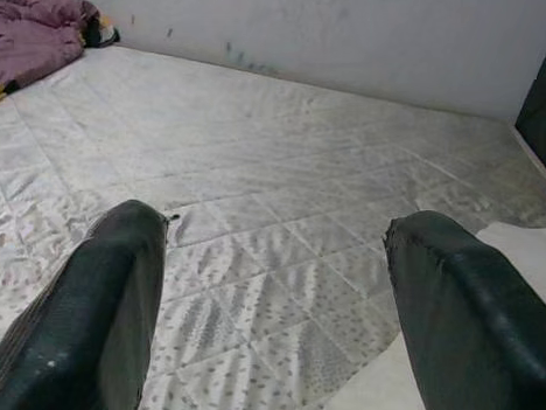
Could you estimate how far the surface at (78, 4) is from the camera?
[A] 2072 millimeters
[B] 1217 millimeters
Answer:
B
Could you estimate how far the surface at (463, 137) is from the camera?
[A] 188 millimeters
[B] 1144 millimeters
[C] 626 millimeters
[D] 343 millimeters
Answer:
B
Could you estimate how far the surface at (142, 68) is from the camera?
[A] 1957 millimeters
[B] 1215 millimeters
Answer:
B
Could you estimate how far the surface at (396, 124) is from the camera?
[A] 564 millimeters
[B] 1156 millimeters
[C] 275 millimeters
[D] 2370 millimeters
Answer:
B
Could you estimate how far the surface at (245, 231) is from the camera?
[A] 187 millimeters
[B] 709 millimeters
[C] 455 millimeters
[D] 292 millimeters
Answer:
B
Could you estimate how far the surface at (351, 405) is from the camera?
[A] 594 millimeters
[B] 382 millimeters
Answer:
B
